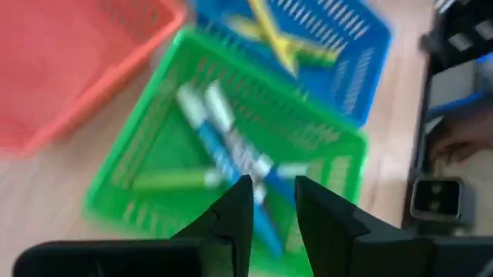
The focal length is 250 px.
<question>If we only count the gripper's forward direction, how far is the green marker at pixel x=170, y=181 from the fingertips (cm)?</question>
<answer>5.0 cm</answer>
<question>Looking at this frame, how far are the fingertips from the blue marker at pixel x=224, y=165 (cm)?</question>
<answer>6.7 cm</answer>
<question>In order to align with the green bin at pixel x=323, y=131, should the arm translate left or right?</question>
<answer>right</answer>
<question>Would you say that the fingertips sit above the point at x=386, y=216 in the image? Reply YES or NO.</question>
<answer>YES</answer>
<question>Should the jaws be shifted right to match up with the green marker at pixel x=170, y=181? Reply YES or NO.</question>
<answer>NO</answer>
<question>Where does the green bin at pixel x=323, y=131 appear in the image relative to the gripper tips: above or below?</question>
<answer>above</answer>
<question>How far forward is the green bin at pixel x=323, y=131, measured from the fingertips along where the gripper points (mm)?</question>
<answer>82 mm</answer>
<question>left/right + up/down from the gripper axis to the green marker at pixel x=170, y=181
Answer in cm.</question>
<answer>6.2 cm to the left, 2.6 cm down</answer>
